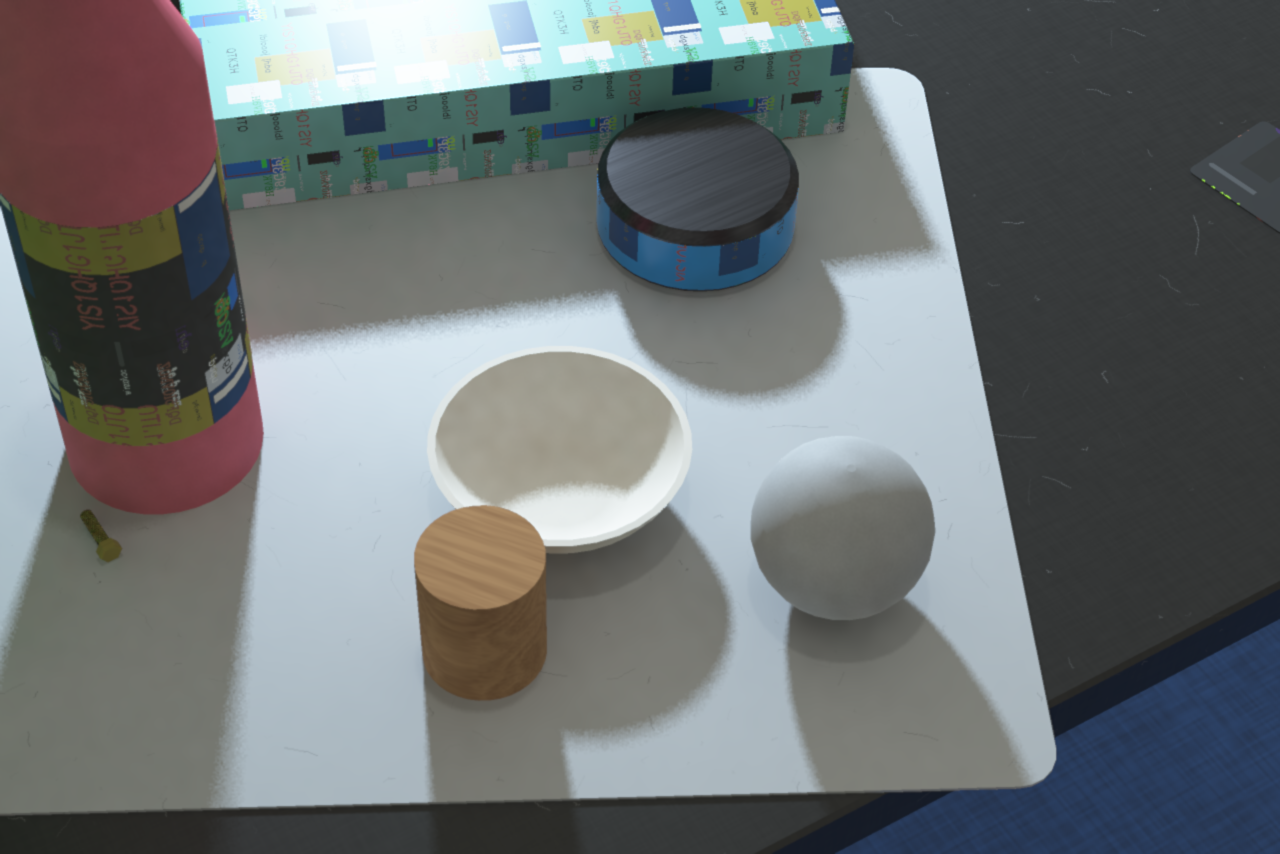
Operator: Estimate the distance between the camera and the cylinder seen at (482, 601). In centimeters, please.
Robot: 74.0 centimeters.
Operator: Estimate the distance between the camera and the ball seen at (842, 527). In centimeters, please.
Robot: 75.9 centimeters.
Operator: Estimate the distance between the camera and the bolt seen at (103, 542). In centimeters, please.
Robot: 81.2 centimeters.
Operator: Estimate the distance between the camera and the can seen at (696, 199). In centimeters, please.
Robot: 90.3 centimeters.
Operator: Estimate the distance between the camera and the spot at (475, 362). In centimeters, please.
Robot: 88.7 centimeters.
